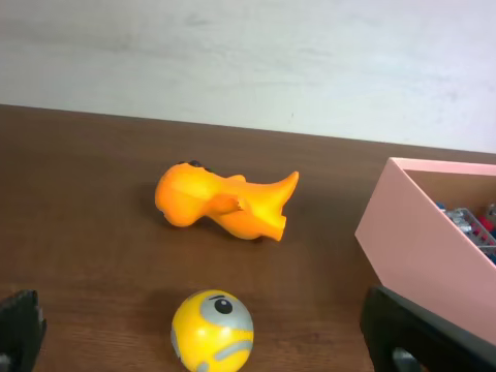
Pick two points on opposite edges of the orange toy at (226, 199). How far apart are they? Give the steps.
Physical span ≈ 13.0 cm
Edges: (156, 192), (283, 206)
Apparent span = √((283 − 156)² + (206 − 192)²) = 128 px
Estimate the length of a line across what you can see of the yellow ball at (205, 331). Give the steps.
Physical span ≈ 5.4 cm
Edges: (172, 331), (252, 331)
Apparent span = 252 − 172 = 80 px
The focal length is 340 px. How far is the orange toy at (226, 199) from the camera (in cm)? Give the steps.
Depth = focal length × physical span / apparent span = 340 × 13.0 / 128 = 34.5 cm
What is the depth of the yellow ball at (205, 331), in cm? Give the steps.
Depth = focal length × physical span / apparent span = 340 × 5.4 / 80 = 23.0 cm
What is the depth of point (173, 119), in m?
0.618
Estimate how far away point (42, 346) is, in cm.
24.6
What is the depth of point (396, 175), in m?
0.317
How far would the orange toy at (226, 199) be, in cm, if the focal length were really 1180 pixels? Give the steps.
Depth = focal length × physical span / apparent span = 1180 × 13.0 / 128 = 119.8 cm
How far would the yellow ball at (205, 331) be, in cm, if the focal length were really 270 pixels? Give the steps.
Depth = focal length × physical span / apparent span = 270 × 5.4 / 80 = 18.2 cm
